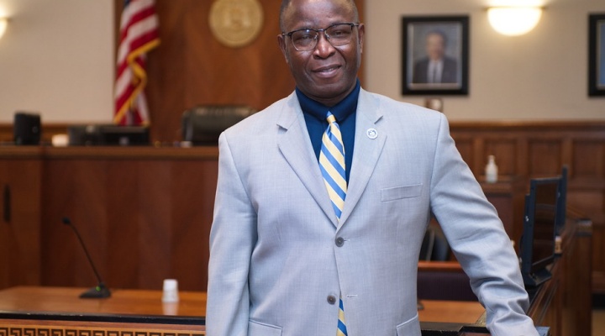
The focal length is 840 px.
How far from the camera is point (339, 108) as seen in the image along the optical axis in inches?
78.4

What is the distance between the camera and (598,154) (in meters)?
8.43

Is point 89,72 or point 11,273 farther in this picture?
point 89,72

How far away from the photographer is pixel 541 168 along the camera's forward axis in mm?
8516

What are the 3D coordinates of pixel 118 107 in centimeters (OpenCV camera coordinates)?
(-192, -63, 872)

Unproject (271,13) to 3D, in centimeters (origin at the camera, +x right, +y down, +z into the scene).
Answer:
(-32, -164, 884)

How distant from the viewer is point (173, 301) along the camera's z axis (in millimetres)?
4078

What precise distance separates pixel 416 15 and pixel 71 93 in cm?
394

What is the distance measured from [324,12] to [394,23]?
6968mm

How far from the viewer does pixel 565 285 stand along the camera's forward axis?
4.86m

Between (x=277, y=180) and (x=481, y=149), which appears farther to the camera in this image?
(x=481, y=149)

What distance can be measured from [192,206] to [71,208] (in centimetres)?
94

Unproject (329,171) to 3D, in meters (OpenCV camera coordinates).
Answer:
(0.06, 0.01, 1.94)

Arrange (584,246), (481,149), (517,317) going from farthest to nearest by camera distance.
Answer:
(481,149) → (584,246) → (517,317)

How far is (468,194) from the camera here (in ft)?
6.34

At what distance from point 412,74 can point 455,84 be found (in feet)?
1.48

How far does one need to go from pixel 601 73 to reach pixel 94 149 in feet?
16.7

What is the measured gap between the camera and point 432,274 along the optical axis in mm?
4684

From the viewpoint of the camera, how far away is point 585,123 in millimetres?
8359

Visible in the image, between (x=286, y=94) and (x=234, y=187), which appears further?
(x=286, y=94)

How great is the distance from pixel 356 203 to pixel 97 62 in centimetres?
795

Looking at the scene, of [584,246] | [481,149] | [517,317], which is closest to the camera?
[517,317]

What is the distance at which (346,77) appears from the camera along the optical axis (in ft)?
6.38
